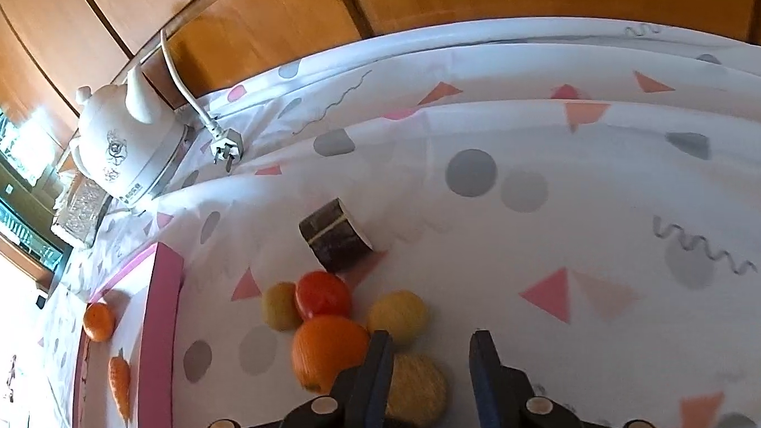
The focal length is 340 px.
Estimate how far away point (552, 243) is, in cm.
16.2
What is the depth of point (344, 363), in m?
0.132
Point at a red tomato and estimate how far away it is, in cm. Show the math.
Pixel: (324, 295)
Opposite edges: (294, 296), (351, 293)
Size in pixels = sqrt((351 - 294)**2 + (296 - 293)**2) = 57 px
Real size ~ 2.9 cm
Distance = focal length * real size / size in pixels = 340 * 2.9 / 57 = 17.3 cm
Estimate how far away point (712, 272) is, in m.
0.128
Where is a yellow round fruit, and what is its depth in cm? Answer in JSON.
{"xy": [422, 387], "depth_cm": 12.6}
